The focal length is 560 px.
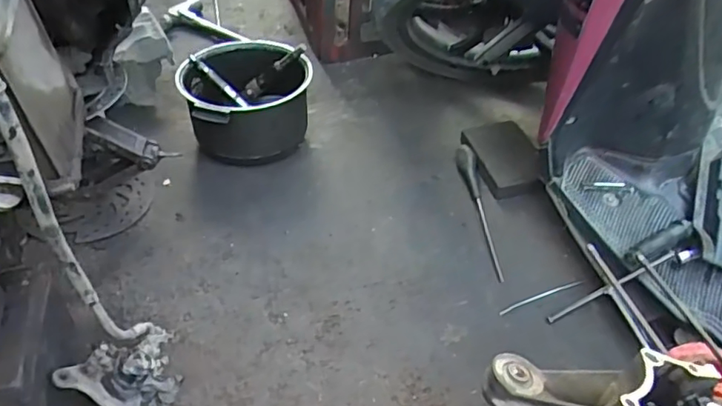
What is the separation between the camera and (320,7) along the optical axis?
4.133ft

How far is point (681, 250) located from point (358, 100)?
2.221 feet

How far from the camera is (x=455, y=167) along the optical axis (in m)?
1.077

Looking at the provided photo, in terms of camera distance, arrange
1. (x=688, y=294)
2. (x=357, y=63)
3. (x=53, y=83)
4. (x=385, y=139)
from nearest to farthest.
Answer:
(x=53, y=83) < (x=688, y=294) < (x=385, y=139) < (x=357, y=63)

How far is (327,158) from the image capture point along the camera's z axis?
108.5 centimetres

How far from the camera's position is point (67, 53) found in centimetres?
74.9

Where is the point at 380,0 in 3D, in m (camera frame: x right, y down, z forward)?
(0.035, -0.365, 1.012)

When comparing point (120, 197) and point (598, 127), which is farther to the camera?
point (120, 197)

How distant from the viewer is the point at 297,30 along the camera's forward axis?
1440 mm

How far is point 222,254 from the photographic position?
903 mm

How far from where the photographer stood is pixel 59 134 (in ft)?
1.749

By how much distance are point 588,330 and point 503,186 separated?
0.292 m

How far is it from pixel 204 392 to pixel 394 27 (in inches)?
28.97

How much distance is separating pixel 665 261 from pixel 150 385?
0.714 meters

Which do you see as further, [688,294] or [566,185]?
[566,185]

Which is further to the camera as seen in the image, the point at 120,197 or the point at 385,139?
the point at 385,139

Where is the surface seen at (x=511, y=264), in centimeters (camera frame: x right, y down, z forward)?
(24.6, 10.1, 91.7)

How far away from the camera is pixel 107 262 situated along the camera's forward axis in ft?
2.862

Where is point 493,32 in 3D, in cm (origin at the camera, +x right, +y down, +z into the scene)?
(24.7, -31.9, 105.0)

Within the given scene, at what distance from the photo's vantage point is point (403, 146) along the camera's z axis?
112.3cm

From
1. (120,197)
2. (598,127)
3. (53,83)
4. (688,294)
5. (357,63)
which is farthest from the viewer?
(357,63)

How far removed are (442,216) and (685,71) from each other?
427 mm
